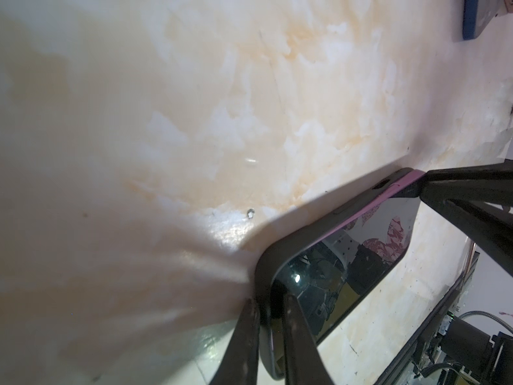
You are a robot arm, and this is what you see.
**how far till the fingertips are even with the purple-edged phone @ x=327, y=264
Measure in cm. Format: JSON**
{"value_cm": 2.0}

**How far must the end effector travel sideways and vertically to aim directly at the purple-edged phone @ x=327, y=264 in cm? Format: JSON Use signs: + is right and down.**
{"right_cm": 3.0, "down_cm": -0.6}

